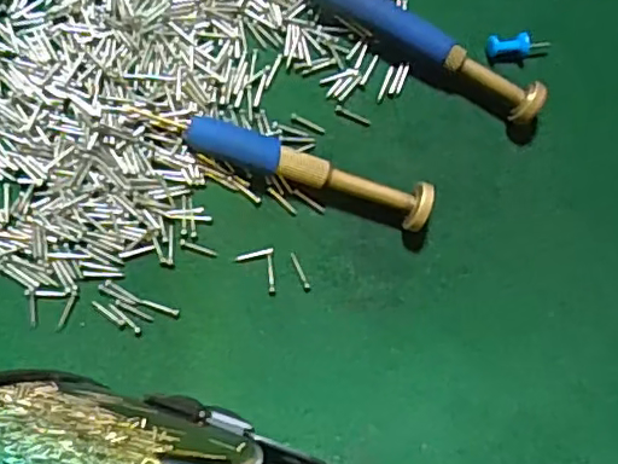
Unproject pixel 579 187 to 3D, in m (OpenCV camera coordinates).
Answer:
(0.093, -0.015, 0.246)

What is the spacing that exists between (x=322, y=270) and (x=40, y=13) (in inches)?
4.73

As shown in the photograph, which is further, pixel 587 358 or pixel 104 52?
pixel 587 358

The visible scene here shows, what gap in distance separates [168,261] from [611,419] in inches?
6.12

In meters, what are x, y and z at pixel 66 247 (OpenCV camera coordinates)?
(-0.074, 0.005, 0.209)

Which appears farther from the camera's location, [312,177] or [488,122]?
[488,122]

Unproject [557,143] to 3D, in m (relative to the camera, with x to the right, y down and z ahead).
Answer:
(0.086, -0.031, 0.246)

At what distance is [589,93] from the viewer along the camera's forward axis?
0.818ft

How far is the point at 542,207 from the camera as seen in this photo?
9.54 inches

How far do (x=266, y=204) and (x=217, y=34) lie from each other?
0.188 feet

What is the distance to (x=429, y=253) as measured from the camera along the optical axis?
23.3cm

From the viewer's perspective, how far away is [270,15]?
22.9cm

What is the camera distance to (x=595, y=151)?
24.8cm

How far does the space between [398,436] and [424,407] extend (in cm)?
1.2

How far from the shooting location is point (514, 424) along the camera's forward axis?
231mm

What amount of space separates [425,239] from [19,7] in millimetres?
149

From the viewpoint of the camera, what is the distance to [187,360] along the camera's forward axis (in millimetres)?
214

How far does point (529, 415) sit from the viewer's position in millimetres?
232

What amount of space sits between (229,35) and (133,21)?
0.031 m

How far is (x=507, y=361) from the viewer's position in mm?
232
